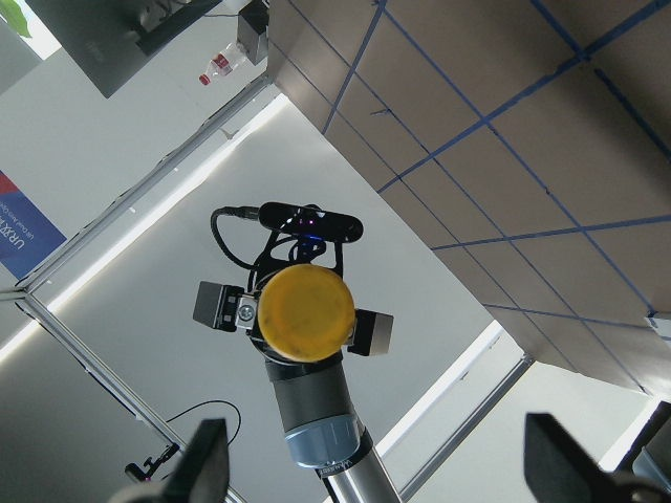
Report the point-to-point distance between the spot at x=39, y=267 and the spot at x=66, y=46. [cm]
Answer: 63.2 centimeters
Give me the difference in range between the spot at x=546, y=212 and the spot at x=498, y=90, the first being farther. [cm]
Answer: 14.1 centimeters
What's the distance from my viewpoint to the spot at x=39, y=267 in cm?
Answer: 135.3 centimeters
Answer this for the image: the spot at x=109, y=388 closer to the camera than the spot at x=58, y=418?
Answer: yep
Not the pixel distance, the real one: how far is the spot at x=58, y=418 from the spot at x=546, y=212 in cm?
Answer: 240.8 centimeters
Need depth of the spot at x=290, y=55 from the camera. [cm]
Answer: 118.9 centimeters
